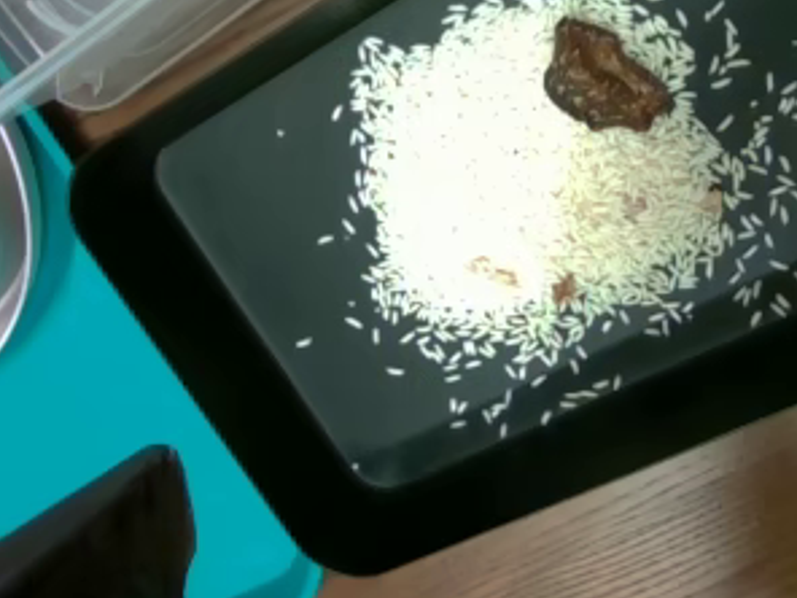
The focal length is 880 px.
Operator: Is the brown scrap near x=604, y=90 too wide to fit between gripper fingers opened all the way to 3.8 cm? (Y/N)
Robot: N
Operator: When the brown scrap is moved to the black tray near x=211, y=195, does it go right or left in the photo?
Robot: left
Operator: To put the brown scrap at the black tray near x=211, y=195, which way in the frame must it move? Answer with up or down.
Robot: down
